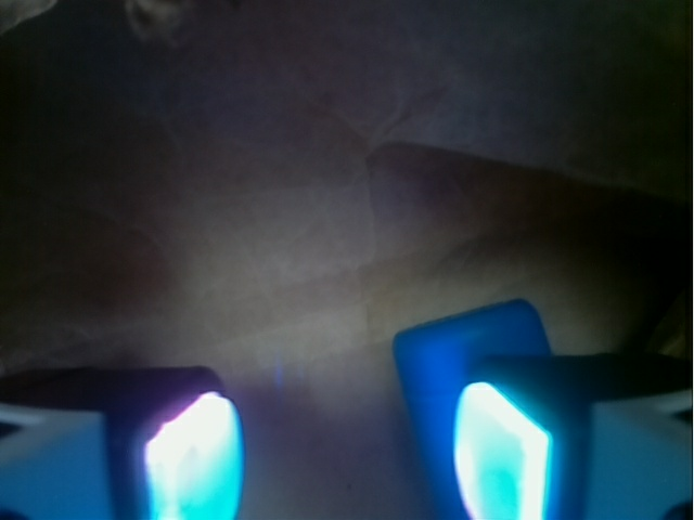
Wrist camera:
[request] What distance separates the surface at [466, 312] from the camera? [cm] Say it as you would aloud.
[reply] eight centimetres
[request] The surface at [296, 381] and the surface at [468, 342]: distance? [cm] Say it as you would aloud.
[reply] four centimetres
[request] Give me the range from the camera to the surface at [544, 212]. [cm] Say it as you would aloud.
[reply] eight centimetres
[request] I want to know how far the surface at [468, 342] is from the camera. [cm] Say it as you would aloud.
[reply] eight centimetres
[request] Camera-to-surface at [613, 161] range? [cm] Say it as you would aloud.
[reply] eight centimetres
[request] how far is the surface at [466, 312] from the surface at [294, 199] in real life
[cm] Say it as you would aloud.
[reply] five centimetres
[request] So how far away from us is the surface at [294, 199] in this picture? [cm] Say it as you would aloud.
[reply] eight centimetres
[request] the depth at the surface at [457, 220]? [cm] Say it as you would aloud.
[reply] eight centimetres
